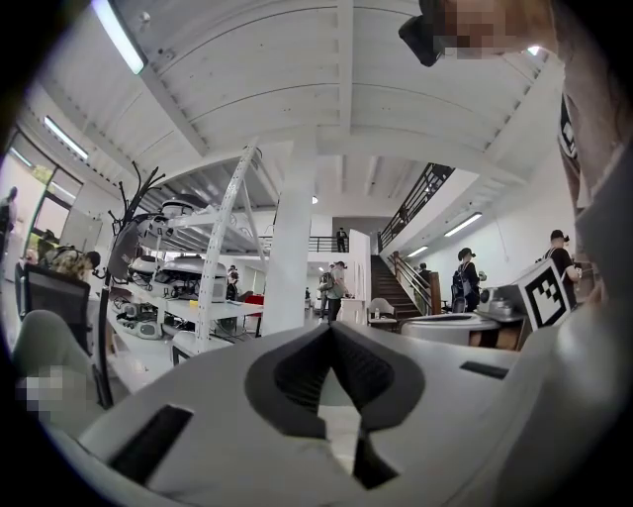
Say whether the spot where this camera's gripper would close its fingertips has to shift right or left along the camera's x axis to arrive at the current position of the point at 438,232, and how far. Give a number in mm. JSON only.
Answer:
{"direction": "right", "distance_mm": 3079}

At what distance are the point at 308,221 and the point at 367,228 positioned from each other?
6041 millimetres

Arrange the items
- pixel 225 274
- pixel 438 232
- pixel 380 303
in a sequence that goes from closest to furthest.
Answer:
1. pixel 225 274
2. pixel 380 303
3. pixel 438 232

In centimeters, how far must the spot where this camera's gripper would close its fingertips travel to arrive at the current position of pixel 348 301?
272.3

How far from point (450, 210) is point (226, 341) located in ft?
11.790

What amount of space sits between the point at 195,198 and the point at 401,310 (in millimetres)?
3984

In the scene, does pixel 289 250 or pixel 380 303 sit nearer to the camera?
pixel 289 250

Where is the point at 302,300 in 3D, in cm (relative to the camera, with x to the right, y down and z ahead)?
(-14.5, 33.2, 94.8)

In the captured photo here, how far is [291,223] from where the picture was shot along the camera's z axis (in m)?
0.992

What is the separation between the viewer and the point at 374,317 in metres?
2.330

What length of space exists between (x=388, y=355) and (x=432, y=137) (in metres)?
2.126

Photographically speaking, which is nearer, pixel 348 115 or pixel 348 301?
pixel 348 115

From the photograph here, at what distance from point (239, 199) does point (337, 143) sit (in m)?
1.063

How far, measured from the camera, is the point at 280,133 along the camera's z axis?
4.367ft

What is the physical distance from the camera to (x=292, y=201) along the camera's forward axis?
104.2 cm

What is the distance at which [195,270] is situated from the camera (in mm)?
678

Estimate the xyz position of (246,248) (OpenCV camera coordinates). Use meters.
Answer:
(-0.564, -0.015, 1.015)

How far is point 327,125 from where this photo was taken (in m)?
1.306

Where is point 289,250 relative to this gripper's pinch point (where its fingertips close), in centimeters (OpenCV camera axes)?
(-23.1, -5.4, 82.9)

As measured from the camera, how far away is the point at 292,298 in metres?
0.875

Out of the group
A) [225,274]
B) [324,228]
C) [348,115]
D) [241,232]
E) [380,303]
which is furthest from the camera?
[324,228]

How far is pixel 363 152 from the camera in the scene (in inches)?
53.20

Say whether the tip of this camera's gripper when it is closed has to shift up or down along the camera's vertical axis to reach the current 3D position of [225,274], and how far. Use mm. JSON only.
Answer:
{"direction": "down", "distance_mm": 107}

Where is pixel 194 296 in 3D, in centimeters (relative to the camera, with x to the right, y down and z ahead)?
(-69.0, 24.7, 62.8)

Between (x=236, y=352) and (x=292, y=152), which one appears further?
(x=292, y=152)

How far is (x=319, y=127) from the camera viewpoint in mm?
1315

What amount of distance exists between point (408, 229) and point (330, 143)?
3485 mm
